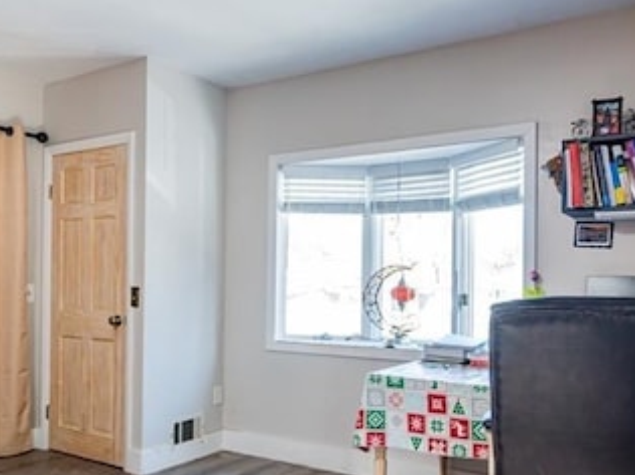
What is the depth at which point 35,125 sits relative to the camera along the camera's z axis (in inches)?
168

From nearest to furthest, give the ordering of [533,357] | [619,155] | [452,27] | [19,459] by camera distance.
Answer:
[533,357], [619,155], [452,27], [19,459]

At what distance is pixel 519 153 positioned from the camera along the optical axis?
332 centimetres

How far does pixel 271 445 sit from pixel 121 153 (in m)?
2.10

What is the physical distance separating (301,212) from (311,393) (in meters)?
1.24

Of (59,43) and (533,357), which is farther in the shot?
(59,43)

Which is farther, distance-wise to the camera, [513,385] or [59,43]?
[59,43]

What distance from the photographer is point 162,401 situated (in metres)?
3.69

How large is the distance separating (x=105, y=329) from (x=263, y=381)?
41.7 inches

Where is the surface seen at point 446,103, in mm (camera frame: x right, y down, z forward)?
(735, -748, 3419)

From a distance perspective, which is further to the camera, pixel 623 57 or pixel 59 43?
pixel 59 43

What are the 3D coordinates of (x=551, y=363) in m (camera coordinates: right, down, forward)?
(0.68, 0.37, 1.68)

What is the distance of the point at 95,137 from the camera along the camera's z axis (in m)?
3.97

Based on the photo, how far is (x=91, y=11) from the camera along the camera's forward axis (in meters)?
3.11

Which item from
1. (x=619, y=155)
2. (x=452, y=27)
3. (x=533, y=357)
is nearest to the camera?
(x=533, y=357)

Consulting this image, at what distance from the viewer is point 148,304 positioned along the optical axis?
3.65 metres

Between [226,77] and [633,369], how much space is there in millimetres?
3198

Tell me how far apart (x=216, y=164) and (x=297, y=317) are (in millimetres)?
1191

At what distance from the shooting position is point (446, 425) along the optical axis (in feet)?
8.01

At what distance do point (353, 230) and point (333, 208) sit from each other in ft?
0.68

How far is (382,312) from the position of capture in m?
3.83

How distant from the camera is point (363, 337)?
12.9 feet

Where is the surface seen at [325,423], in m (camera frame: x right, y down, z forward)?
(0.05, 1.18, 3.68)
